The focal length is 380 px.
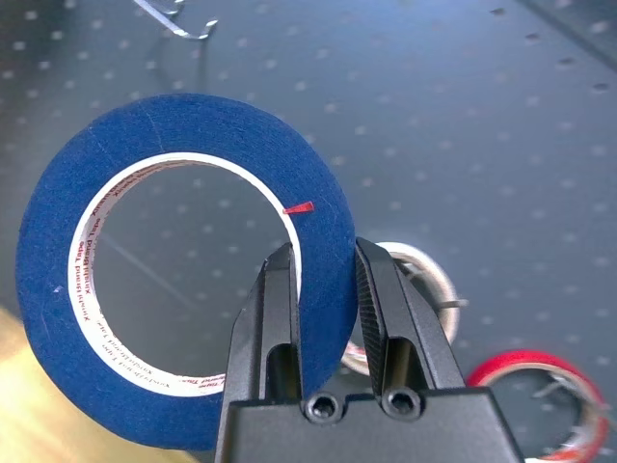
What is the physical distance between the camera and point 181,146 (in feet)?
0.392

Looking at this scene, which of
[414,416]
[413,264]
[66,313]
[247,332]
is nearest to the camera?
[414,416]

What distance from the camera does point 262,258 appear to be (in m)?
0.231

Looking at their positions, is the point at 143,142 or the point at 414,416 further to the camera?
the point at 143,142

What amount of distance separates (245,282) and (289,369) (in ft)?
0.507

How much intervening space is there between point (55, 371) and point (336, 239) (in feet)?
0.338

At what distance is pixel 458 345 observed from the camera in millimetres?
201

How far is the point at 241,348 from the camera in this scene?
0.086 metres

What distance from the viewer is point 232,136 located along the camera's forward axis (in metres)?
0.118

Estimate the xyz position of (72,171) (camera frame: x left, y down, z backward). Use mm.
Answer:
(74, -19, -122)

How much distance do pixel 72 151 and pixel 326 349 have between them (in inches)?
4.08

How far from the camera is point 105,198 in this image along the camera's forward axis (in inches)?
4.90

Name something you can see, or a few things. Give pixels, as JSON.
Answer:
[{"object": "blue tape ring", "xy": [184, 270]}]

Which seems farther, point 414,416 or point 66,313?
point 66,313

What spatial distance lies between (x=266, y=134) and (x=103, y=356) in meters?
0.091

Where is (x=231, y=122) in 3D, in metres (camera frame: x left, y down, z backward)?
(0.022, -0.034, -0.118)

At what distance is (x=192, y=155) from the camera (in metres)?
0.120

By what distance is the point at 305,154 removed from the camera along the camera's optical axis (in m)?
0.119
